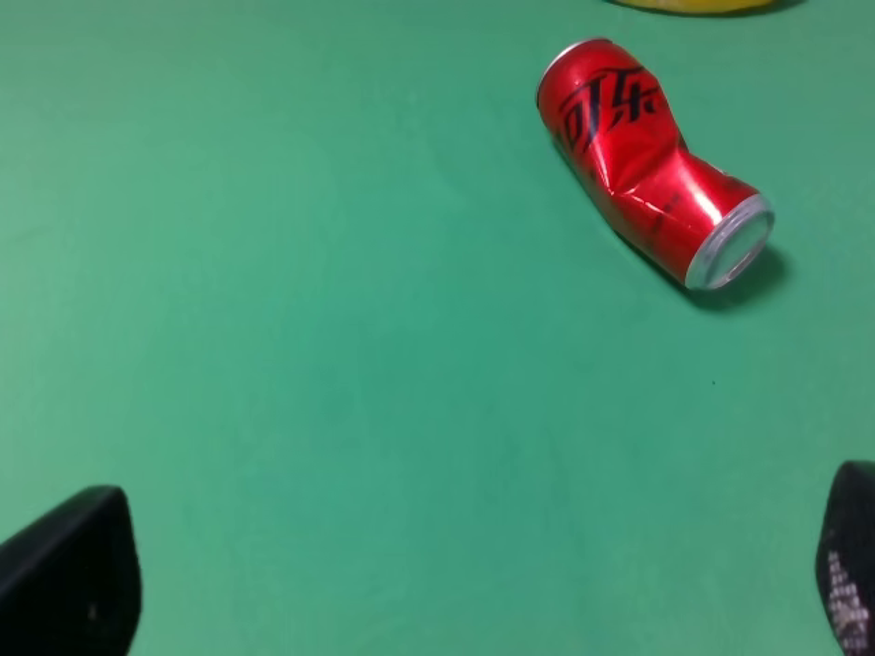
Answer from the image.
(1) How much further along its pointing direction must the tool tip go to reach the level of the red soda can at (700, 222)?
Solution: 260 mm
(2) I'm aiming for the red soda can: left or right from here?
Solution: Right
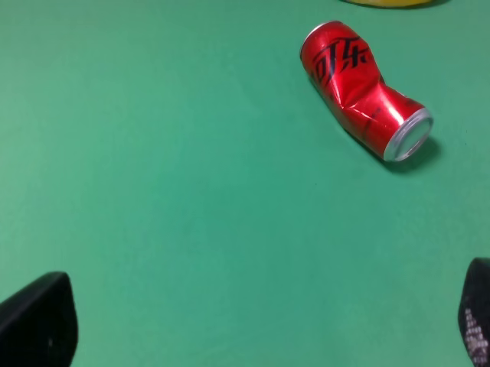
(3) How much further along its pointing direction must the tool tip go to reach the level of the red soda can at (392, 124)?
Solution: 260 mm
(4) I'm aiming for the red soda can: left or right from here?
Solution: Right
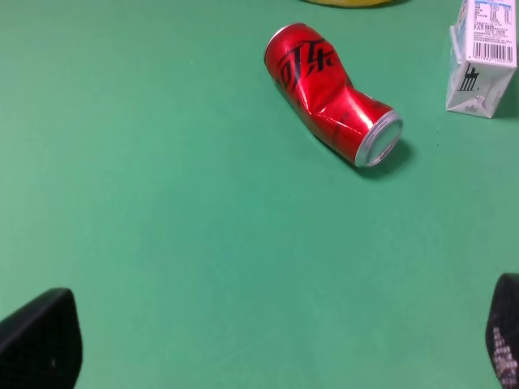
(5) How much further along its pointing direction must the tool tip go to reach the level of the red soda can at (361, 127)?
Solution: 268 mm
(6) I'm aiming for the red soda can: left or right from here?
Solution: Right
